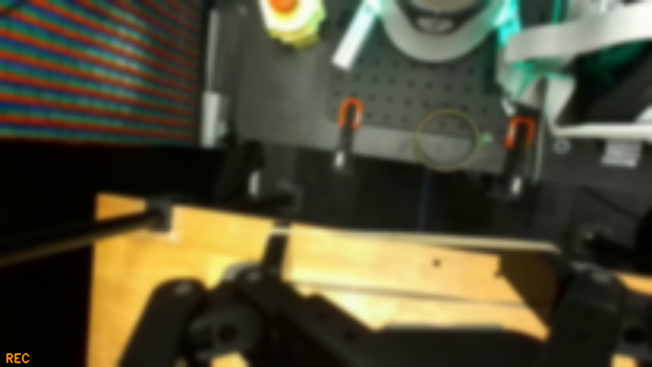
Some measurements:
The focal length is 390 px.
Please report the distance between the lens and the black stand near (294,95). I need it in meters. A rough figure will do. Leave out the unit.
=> 0.60
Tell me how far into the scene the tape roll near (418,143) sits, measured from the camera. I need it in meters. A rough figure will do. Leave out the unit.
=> 0.56
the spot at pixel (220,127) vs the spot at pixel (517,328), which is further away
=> spot at pixel (220,127)
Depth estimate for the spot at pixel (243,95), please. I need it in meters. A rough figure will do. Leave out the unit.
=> 0.62
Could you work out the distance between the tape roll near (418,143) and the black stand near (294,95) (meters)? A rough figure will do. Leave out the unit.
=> 0.20
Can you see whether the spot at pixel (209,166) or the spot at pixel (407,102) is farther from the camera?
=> spot at pixel (209,166)
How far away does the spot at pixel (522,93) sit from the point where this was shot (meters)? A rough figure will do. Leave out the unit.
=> 0.48
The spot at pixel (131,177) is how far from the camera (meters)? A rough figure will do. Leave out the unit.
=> 1.05
